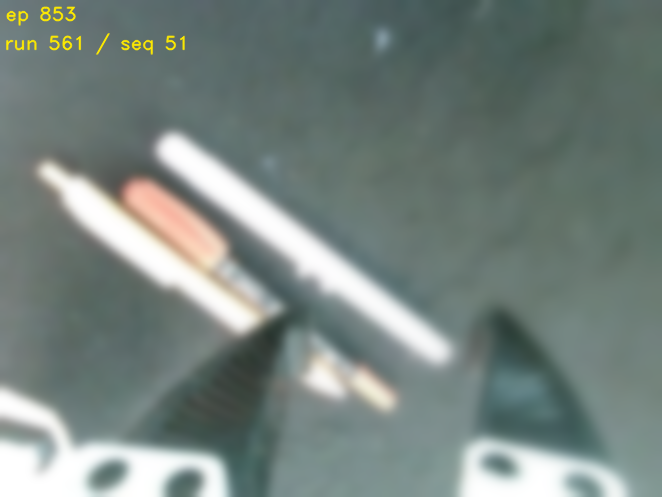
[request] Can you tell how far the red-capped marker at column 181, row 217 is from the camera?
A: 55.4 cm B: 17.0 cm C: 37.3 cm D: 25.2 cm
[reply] B
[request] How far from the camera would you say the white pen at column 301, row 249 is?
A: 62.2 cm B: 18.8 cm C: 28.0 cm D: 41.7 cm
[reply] B
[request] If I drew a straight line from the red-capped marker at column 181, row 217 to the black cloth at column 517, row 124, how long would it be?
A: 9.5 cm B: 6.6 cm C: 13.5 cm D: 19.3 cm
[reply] C
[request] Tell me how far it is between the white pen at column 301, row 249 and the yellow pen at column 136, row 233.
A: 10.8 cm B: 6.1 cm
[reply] B
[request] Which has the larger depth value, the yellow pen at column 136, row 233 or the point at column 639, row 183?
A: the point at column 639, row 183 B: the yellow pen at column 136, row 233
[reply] A
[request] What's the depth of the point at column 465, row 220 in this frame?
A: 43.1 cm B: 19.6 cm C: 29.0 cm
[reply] B
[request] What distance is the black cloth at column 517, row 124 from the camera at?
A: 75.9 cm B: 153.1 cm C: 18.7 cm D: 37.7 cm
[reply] C
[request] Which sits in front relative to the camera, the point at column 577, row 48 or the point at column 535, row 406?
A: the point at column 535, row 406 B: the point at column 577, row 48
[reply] A
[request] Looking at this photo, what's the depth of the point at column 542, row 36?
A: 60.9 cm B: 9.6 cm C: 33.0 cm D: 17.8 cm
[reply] D
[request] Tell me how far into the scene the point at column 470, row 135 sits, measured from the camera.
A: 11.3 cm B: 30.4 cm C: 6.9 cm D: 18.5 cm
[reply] D
